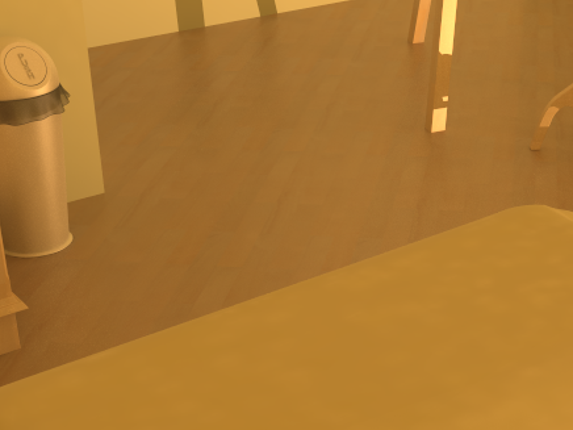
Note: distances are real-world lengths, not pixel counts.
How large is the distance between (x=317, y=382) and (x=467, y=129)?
2.26 meters

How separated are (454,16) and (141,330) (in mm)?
1609

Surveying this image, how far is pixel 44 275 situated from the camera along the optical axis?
2.92 metres

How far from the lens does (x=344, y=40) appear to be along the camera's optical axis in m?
4.77

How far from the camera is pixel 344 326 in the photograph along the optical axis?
1.75 metres

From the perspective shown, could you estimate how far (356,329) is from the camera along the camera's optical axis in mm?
1739

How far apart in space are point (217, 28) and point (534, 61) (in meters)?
1.37

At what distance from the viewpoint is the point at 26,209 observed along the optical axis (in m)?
2.96

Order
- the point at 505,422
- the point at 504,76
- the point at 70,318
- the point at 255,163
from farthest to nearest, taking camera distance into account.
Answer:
the point at 504,76 > the point at 255,163 > the point at 70,318 > the point at 505,422

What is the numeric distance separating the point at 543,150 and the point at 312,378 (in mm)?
2120

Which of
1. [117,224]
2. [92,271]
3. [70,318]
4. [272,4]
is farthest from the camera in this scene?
[272,4]

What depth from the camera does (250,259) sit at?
2.94 m

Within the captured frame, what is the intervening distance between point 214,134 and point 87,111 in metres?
0.60

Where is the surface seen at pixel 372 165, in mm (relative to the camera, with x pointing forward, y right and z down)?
(3495, 258, -150)

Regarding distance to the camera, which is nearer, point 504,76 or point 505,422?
point 505,422

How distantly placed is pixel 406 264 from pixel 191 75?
8.47 feet

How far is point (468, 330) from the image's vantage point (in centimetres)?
172

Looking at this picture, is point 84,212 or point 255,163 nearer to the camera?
point 84,212

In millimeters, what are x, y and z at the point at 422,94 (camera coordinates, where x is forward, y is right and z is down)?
(4098, 480, -428)

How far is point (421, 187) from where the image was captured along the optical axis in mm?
3323

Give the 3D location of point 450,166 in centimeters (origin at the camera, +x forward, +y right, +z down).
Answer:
(346, 49, -15)

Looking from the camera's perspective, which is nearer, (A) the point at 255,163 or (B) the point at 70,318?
(B) the point at 70,318

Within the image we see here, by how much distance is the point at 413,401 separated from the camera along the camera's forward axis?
1.55m
